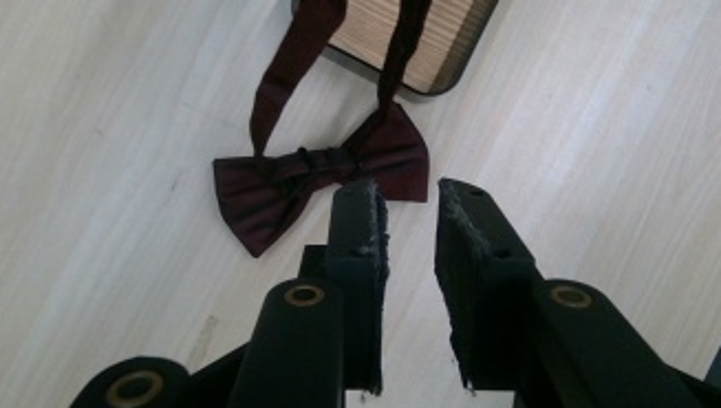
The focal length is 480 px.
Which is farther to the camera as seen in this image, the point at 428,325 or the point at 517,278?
the point at 428,325

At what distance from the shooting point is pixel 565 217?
0.290m

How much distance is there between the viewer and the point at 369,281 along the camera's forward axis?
78mm

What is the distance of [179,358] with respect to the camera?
28.3 cm

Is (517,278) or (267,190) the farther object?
(267,190)

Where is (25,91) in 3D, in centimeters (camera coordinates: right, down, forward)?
(-19.1, -6.4, 27.1)

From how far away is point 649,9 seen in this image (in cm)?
28.6

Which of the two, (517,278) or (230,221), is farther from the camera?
(230,221)

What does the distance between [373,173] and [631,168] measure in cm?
16.0

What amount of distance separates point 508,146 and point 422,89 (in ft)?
0.207

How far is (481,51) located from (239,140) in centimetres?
15.3

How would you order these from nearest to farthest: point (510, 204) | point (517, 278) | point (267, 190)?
1. point (517, 278)
2. point (267, 190)
3. point (510, 204)

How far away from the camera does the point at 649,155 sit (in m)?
0.290

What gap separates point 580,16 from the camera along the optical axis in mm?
284

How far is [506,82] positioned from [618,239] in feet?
0.389

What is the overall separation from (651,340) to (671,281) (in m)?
0.039

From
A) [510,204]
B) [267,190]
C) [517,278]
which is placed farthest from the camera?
[510,204]

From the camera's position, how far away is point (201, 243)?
28.0 centimetres

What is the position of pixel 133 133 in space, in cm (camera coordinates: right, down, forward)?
(-13.1, -4.1, 27.5)

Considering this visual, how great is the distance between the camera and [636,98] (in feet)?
0.946

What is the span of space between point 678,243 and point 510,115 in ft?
0.435

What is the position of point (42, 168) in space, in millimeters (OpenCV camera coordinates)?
(-182, -20, 274)

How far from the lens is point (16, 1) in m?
0.268
